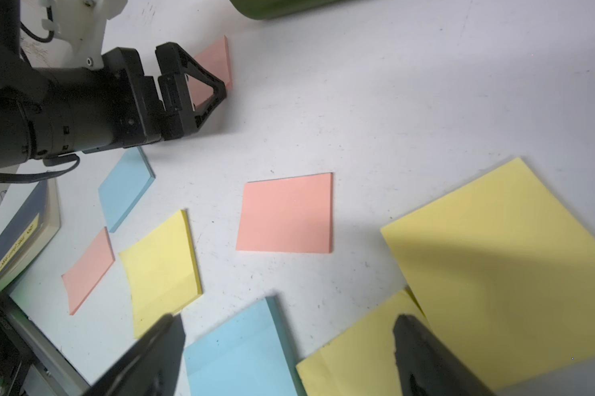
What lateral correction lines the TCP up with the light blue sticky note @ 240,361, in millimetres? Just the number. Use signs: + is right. -27
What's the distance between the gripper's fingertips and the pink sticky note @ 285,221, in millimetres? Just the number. 103
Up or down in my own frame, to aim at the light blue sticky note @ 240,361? down
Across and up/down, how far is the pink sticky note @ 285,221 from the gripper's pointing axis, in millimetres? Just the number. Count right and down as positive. (2, 27)
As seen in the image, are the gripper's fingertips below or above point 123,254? below
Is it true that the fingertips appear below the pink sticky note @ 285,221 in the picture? yes
